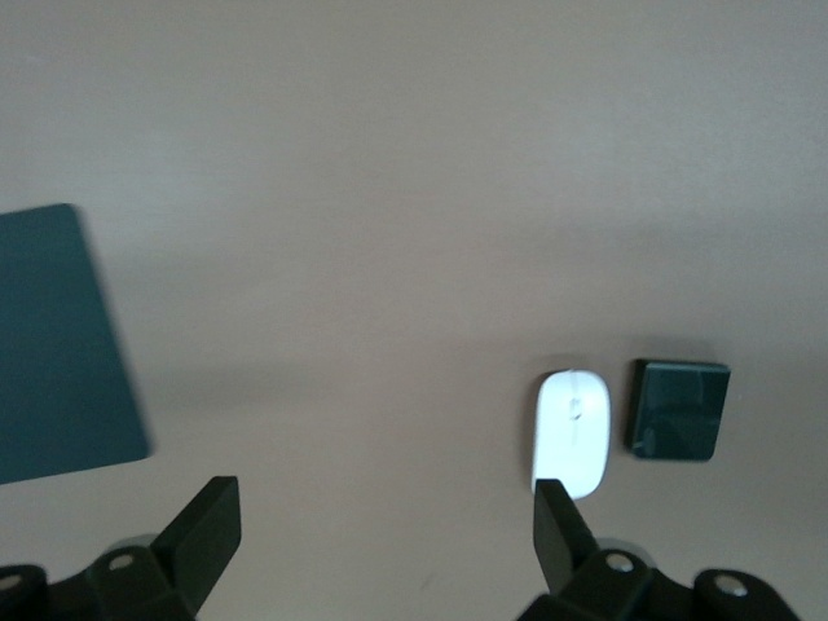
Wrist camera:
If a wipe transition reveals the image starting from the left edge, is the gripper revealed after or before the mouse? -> Before.
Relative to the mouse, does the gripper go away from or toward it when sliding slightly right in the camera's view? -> Toward.
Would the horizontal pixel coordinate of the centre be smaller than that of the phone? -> Yes.
